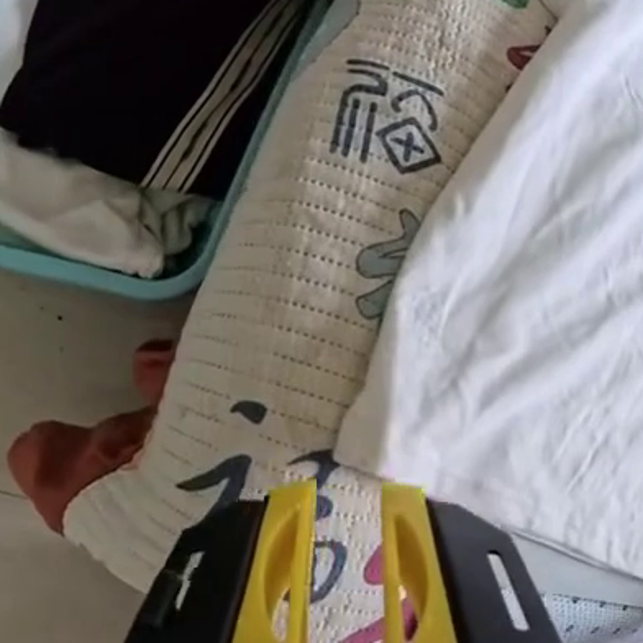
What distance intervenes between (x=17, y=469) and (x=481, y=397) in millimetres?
416

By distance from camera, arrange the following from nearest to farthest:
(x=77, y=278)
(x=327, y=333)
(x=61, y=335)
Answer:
(x=327, y=333), (x=77, y=278), (x=61, y=335)

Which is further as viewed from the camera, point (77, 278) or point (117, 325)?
point (117, 325)

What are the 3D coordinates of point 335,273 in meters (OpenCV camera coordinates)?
(0.007, -0.026, 0.249)

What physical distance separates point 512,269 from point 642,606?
404 millimetres

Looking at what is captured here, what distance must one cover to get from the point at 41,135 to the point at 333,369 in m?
0.385

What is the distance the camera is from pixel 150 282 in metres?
0.417

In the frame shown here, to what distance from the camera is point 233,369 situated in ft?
0.809

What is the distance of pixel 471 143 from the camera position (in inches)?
10.98

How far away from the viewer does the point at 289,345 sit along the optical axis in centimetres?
24.0

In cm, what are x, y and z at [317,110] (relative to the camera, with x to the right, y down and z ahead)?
(-0.4, -12.8, 27.4)

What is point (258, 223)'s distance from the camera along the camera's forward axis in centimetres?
26.6

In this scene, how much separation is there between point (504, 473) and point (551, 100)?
0.252m

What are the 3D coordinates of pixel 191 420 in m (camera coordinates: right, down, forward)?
(-0.074, 0.053, 0.251)

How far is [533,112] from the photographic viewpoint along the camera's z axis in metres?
0.276

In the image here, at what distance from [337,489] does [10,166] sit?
1.446 feet

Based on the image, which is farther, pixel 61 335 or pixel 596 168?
pixel 61 335

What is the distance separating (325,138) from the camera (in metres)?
0.266

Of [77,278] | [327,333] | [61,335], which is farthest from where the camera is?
[61,335]

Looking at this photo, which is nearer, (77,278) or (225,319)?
(225,319)

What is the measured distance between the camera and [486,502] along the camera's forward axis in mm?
256

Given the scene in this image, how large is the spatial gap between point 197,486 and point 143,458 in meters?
0.075

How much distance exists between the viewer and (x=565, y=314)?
288 mm
